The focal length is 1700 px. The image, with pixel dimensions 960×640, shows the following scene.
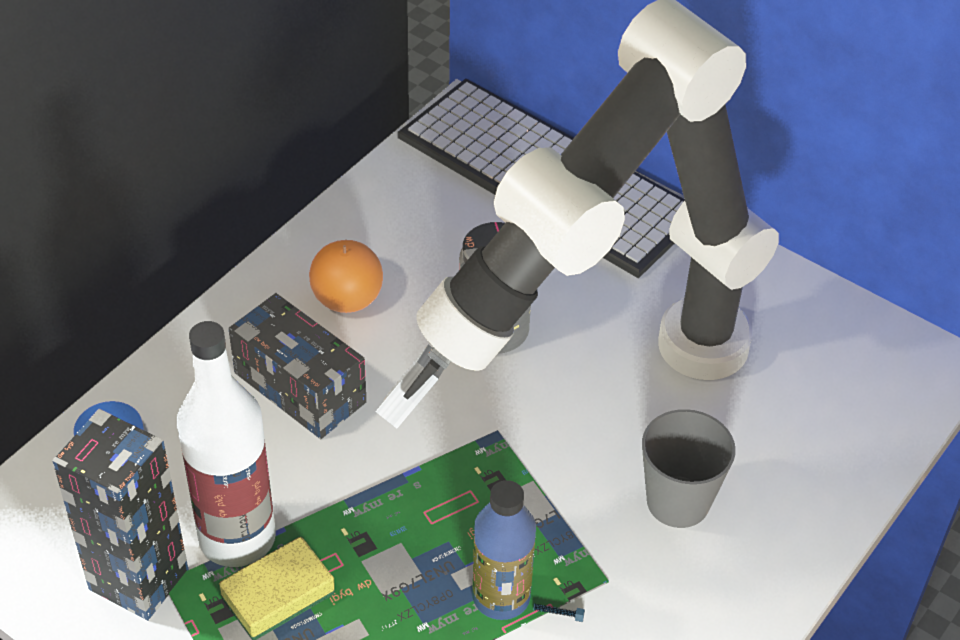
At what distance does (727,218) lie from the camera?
5.376ft

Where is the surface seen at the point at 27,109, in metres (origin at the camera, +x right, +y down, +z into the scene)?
(-0.438, -0.204, 1.644)

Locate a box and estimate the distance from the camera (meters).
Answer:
(122,513), 1.473 meters

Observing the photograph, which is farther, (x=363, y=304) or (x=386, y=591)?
(x=363, y=304)

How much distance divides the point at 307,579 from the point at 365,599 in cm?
6.1

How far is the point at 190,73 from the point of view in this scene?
1.83 meters

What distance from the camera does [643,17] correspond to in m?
1.45

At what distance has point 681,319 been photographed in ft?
5.96

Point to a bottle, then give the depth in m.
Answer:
[503,553], 1.528 m

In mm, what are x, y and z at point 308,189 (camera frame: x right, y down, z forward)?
(-217, -165, 2150)

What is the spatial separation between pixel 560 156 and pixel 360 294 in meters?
0.46

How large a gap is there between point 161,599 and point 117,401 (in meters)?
0.24

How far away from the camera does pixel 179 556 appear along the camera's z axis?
5.294 ft

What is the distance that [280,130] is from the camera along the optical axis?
2031 mm

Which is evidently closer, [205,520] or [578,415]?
[205,520]

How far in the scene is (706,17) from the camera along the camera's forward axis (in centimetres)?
180.8

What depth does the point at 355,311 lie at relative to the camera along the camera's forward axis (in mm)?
1851

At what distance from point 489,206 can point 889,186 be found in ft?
1.51

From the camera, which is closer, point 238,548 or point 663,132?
point 663,132
